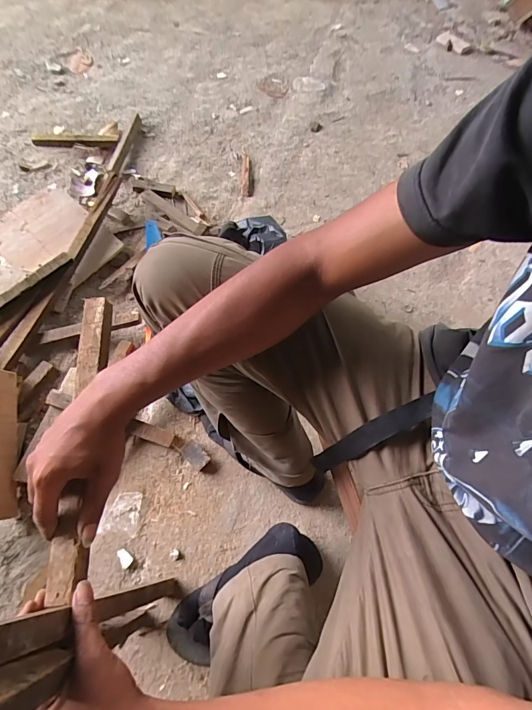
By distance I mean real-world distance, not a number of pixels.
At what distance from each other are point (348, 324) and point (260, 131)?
1.036 meters

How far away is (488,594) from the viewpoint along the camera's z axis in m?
0.341

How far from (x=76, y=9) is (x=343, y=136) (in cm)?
124.7

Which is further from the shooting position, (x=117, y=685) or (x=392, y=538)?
(x=392, y=538)

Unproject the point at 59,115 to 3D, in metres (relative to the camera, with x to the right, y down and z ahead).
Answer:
(-0.666, -0.770, 1.202)

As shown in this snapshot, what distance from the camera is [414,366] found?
436mm

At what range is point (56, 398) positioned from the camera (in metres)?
0.743

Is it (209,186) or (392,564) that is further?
(209,186)

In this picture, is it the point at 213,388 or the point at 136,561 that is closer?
the point at 213,388

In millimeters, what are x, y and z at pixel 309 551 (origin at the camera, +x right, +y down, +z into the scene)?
(76, 349, 661)

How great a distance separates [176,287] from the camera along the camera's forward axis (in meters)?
0.408

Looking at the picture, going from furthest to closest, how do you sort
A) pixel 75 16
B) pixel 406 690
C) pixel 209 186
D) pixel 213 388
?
1. pixel 75 16
2. pixel 209 186
3. pixel 213 388
4. pixel 406 690

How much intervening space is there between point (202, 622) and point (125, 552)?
183 millimetres

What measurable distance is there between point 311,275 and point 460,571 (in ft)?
0.992

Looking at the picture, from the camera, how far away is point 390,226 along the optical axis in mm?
292

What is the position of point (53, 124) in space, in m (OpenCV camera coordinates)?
(-0.669, -0.724, 1.173)

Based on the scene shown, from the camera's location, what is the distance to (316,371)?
0.398 meters

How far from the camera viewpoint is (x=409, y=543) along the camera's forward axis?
352 millimetres

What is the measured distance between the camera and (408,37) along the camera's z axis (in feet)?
4.884

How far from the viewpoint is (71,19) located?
1462 mm

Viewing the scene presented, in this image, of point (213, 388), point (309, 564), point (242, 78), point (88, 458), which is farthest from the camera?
point (242, 78)

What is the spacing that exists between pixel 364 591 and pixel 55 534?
0.988 feet

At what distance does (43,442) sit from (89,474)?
0.180 feet
